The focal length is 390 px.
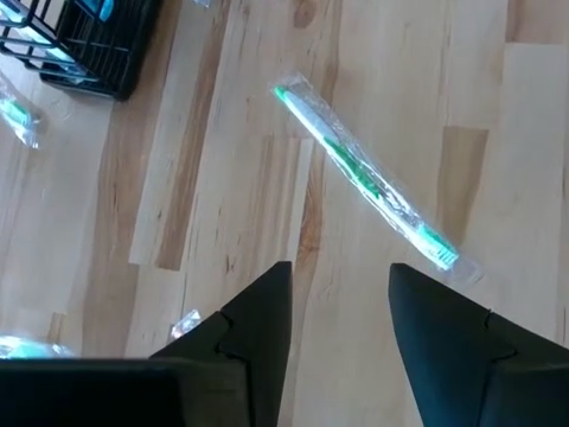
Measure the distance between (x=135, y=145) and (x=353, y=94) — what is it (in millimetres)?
181

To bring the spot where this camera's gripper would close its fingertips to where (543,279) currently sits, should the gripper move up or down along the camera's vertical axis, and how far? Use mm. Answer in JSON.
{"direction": "down", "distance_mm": 24}

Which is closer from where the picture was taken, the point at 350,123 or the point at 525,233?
the point at 525,233

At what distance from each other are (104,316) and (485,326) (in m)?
0.298

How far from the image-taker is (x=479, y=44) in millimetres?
279

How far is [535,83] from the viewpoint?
0.874 feet

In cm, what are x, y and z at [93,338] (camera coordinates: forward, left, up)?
(29.9, 14.7, -9.6)

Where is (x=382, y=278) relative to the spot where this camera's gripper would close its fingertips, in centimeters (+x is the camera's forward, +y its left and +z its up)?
(15.6, -5.3, -2.5)

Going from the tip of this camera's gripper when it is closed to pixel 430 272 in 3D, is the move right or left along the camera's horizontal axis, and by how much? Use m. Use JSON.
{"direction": "right", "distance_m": 0.085}

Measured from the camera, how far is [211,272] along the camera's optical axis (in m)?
0.290

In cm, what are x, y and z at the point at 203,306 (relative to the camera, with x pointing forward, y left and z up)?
(28.6, 6.0, -6.9)

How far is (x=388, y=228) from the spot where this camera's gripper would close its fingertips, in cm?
17.1

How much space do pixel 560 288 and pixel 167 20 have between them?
367mm

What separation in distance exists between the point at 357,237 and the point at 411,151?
0.075 metres

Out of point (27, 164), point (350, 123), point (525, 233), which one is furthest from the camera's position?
point (27, 164)

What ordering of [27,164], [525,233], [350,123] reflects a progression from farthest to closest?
[27,164]
[350,123]
[525,233]

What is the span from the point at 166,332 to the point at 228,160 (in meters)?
0.138

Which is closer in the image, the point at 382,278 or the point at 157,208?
the point at 382,278

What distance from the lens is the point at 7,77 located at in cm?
35.7

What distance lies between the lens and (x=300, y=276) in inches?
10.87

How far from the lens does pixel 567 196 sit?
9.83 inches

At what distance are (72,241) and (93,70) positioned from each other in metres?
0.135

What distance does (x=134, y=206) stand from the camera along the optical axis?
0.311 m

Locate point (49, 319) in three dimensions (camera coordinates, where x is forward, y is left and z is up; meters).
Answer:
(0.309, 0.186, -0.084)

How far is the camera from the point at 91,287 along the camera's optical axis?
30.7cm

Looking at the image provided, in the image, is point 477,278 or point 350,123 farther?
point 350,123

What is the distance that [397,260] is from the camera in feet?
0.869
